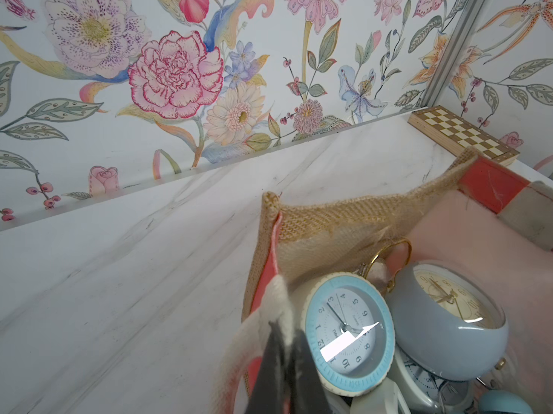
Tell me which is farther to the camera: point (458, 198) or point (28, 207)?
point (28, 207)

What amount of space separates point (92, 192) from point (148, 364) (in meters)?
0.320

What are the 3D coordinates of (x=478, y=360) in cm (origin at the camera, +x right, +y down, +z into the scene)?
(14.1, 10.1, 17.1)

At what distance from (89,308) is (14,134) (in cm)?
25.7

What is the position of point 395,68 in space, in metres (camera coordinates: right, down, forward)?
(0.327, -0.357, 0.671)

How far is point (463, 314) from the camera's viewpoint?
0.183 meters

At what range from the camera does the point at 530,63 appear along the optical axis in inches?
22.78

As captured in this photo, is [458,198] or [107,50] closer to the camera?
[458,198]

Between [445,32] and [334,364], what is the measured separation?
86.0cm

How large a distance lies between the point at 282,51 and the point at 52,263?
50.1 cm

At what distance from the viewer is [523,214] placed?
17.2cm

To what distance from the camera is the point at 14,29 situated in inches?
12.35

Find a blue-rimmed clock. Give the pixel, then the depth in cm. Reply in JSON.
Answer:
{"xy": [347, 334], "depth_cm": 19.2}

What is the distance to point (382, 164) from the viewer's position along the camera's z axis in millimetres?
560

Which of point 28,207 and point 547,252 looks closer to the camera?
point 547,252

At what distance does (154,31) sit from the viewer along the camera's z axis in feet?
1.239

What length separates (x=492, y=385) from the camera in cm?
19.4

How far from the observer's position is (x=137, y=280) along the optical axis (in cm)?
36.0
